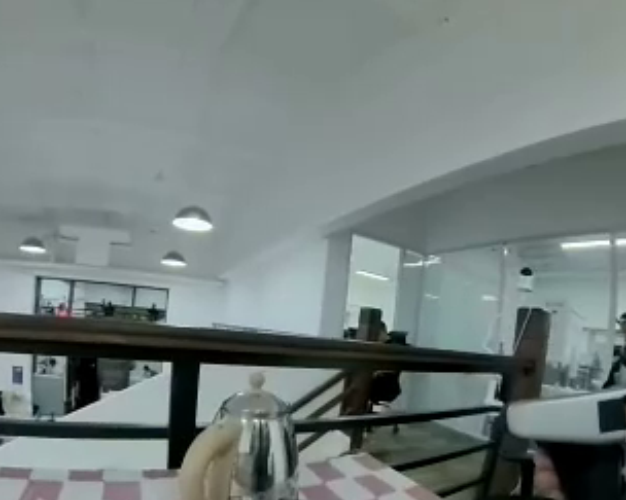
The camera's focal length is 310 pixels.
Q1. is there a black railing here
(yes/no)
A1. Yes.

Q2. What is the direct line distance between the surface at (x=75, y=196) and the surface at (x=460, y=229)? Tell me briefly.
A2. About 588 centimeters apart.

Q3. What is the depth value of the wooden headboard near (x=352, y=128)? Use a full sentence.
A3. I don't see the wooden headboard anywhere in the frame.

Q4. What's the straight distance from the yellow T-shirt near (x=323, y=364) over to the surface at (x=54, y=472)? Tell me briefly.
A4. I can't find the yellow T-shirt in this picture.

